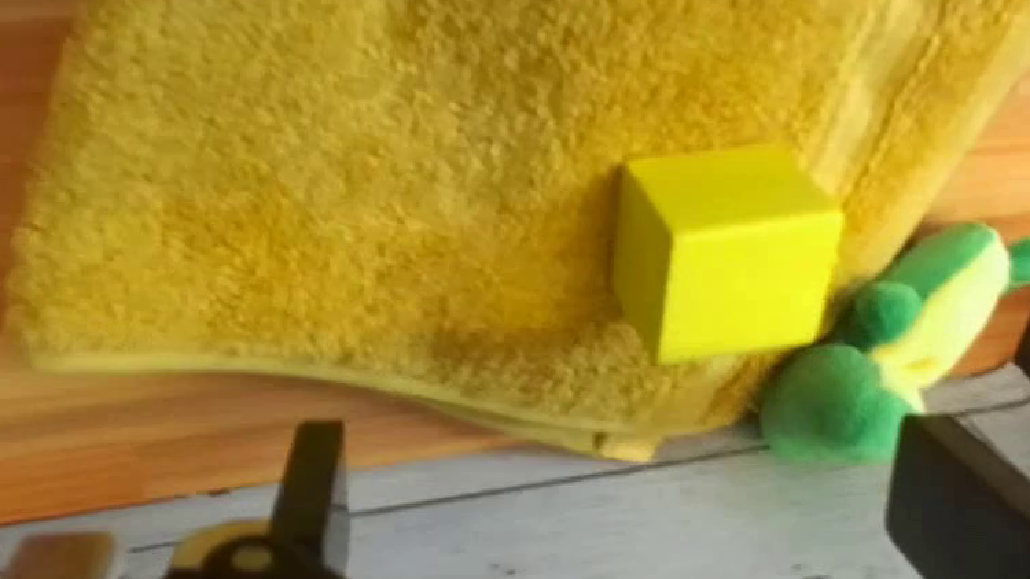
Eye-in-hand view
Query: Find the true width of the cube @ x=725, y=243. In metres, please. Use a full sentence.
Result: From the image, the width of the cube @ x=725, y=243 is estimated at 0.040 metres.
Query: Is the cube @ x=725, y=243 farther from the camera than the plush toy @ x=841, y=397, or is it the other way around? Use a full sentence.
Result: Of the cube @ x=725, y=243 and the plush toy @ x=841, y=397, the one sitting further away is the plush toy.
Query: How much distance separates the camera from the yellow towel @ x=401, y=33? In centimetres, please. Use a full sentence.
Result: In this image, the depth of the yellow towel @ x=401, y=33 is roughly 16.6 centimetres.
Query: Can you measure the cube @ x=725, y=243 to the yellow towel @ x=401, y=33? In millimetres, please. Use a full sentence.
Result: Between the cube @ x=725, y=243 and the yellow towel @ x=401, y=33, the distance is 65 millimetres.
